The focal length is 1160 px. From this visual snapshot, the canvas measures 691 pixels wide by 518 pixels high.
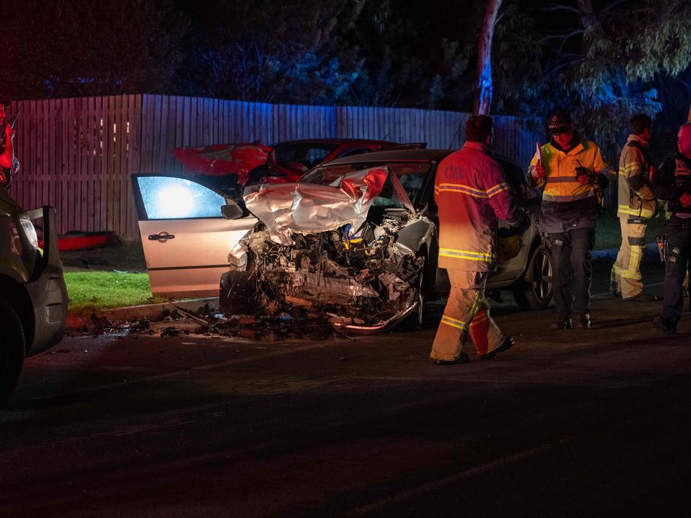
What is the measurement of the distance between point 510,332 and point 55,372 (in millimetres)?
4012

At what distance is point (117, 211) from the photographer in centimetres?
1948

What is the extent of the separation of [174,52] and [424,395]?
18.0 m

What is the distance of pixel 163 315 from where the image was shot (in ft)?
38.9

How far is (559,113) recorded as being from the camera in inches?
406

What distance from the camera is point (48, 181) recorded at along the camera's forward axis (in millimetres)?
20525

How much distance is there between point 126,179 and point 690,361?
41.9 ft

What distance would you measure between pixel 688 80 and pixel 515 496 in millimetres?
28051

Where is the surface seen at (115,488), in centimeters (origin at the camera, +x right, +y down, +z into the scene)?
(-106, 105, 535)

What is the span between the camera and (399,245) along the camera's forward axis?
9.96m

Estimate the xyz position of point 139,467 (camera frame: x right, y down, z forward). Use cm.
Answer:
(-101, 103, 572)

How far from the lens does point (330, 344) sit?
32.5ft

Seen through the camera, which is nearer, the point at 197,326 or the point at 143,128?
the point at 197,326

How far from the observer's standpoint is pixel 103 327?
36.4 ft

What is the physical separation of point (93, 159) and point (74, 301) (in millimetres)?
8384

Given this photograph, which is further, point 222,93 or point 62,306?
point 222,93

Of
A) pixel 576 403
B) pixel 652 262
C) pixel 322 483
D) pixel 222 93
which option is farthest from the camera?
pixel 222 93

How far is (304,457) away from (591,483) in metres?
1.44

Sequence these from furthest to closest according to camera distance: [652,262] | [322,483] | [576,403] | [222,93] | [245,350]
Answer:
[222,93] → [652,262] → [245,350] → [576,403] → [322,483]

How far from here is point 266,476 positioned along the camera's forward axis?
18.0 feet

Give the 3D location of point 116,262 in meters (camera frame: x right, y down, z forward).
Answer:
(-3.16, 0.05, 16.12)

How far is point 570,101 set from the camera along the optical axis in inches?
1149
